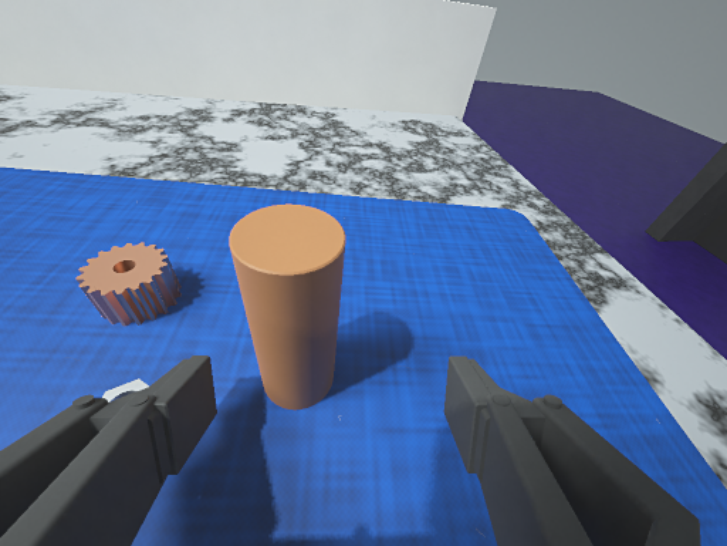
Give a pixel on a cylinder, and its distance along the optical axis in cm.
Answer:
(291, 297), 8.2 cm

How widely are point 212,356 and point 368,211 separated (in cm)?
15.9

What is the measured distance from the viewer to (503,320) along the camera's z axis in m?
0.183

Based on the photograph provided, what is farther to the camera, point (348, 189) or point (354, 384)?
point (348, 189)

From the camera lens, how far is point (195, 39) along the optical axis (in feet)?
1.185

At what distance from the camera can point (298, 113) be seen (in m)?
0.404

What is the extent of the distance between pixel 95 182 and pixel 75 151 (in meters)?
0.066

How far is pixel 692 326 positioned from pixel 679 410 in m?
1.537

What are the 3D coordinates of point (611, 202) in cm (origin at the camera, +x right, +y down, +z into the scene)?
(153.8, -43.6, 190.7)

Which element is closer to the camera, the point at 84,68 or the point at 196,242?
the point at 196,242

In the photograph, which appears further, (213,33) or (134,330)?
(213,33)

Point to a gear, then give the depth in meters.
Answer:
(132,287), 0.141 meters

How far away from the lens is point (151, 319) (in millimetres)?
155

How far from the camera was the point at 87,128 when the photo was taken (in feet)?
0.995

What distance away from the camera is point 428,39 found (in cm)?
39.9

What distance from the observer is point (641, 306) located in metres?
0.206

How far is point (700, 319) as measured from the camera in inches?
48.46

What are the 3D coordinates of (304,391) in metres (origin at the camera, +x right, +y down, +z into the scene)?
(-0.023, 0.047, 0.122)

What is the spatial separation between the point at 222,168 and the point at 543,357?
11.27 inches
